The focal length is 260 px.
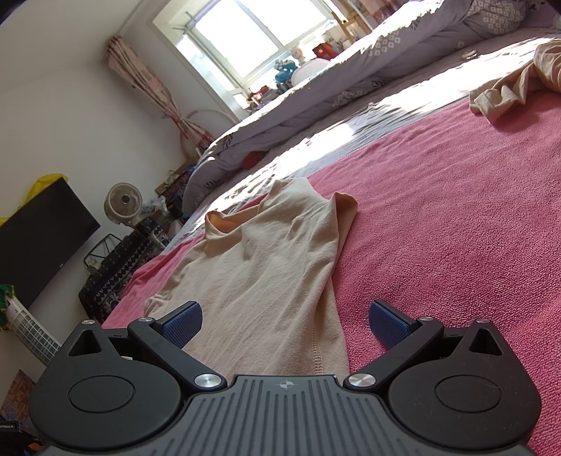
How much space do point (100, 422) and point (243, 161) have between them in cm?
106.7

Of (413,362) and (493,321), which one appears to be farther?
(493,321)

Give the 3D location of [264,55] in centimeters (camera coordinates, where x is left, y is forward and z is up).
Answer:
(24.7, 247.6, 216.3)

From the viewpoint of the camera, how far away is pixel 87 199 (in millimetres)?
1555

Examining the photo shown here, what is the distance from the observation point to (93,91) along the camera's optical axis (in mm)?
1778

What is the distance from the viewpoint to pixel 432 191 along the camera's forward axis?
0.639 feet

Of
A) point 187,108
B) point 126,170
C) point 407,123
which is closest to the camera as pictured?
point 407,123

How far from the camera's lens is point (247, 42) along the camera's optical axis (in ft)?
7.835

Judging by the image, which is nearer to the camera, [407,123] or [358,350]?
[358,350]

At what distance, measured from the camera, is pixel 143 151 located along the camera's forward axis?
2.176 metres

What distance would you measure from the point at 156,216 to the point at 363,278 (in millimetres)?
1912

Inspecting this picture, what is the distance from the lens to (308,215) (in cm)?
28.2

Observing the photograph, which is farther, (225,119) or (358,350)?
(225,119)

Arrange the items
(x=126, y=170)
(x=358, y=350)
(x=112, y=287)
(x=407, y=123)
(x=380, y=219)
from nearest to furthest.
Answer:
1. (x=358, y=350)
2. (x=380, y=219)
3. (x=407, y=123)
4. (x=112, y=287)
5. (x=126, y=170)

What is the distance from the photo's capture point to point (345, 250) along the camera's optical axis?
0.686 feet

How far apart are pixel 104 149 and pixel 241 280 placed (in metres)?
2.327

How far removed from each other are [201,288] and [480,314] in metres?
0.314

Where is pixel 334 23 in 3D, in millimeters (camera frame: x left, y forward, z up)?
(-430, 1692, 1941)

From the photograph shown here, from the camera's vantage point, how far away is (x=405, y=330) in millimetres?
87

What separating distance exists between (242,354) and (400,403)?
14.7 centimetres

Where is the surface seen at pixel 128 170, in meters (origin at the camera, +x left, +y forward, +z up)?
(1.391, 1.966, 0.636)

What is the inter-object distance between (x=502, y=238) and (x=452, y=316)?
5.8 centimetres

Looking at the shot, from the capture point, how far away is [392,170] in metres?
0.275
